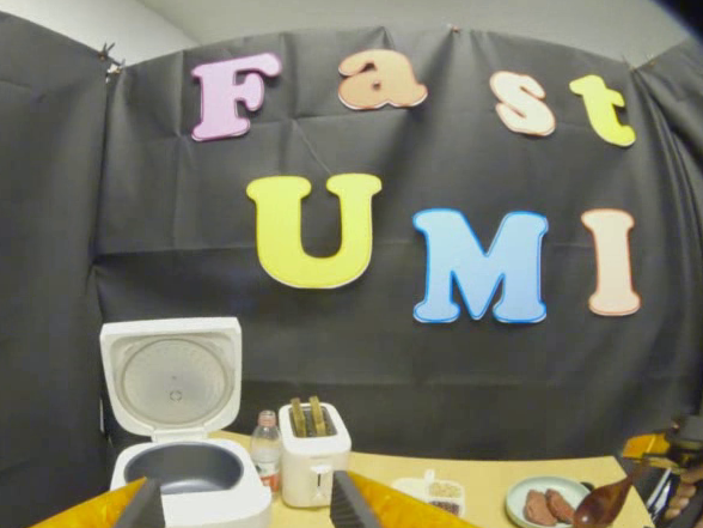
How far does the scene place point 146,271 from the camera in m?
1.043

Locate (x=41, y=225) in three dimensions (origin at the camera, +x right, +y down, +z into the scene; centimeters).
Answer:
(-86.5, -16.1, 82.4)

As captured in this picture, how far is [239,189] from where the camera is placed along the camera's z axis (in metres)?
1.055

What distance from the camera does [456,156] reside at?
1003mm

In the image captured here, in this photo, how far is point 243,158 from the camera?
106.7 centimetres

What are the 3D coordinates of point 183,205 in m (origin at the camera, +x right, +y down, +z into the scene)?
(-0.496, -0.214, 1.064)

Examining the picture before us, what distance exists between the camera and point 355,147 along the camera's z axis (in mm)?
1036

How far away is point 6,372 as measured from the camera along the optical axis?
2.064 ft

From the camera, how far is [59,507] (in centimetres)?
64.7

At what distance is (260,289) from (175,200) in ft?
1.380

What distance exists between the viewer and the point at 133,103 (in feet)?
3.748

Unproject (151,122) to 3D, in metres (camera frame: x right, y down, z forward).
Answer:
(-0.649, -0.589, 1.119)

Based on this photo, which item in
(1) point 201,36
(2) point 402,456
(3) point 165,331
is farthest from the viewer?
(1) point 201,36

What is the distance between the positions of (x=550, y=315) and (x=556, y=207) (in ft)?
1.071

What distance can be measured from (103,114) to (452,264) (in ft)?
4.403

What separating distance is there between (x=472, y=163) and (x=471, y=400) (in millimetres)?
717

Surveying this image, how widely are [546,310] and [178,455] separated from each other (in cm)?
98.1

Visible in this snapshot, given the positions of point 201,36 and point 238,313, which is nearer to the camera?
point 238,313

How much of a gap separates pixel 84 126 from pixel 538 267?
1.518 m

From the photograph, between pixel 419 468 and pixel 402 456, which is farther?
pixel 402 456

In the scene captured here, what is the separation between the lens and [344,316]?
1.004m

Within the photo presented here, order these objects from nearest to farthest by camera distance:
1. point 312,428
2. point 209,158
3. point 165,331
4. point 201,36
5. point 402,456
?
point 165,331, point 312,428, point 402,456, point 209,158, point 201,36
